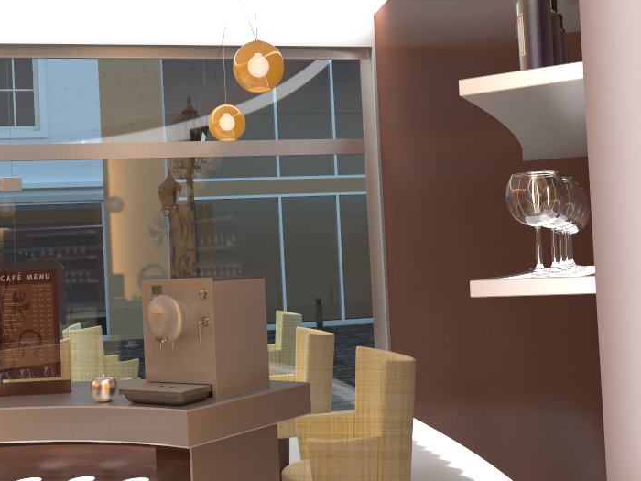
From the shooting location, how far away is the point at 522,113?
195 centimetres

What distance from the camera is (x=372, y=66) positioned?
7716 mm

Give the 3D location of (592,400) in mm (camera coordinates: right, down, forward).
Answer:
(1098, 648, 3282)

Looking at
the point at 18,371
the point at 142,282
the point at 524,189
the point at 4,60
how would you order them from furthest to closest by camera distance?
1. the point at 4,60
2. the point at 18,371
3. the point at 142,282
4. the point at 524,189

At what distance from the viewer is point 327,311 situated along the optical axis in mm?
7579

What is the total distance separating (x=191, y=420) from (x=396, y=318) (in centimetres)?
540

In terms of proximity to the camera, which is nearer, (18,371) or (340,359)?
(18,371)

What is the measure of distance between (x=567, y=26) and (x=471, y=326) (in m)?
3.09

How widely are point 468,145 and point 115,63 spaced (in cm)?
346

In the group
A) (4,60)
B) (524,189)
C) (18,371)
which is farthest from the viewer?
(4,60)

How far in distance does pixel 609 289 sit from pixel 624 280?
0.11 ft

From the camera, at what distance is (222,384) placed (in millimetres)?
2263

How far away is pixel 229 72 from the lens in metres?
7.47

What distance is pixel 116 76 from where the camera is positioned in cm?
726

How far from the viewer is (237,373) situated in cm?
232

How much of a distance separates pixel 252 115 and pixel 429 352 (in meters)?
2.72

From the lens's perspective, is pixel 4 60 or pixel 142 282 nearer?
pixel 142 282

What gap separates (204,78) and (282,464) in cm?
363

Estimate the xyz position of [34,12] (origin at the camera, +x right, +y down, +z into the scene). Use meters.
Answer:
(-2.48, -1.97, 7.04)

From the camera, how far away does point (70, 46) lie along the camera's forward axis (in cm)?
717

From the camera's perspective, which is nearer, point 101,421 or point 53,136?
point 101,421

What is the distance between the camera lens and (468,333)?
223 inches

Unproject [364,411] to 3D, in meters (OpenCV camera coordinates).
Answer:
(0.23, 0.90, 4.26)
